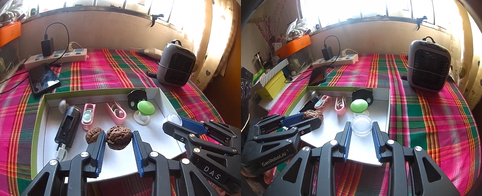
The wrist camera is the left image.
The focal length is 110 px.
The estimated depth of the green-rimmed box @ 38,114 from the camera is 126 millimetres.
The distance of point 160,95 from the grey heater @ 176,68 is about 118 millimetres.
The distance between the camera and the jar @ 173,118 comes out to 141 millimetres.
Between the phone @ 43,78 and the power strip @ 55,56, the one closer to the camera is the phone.
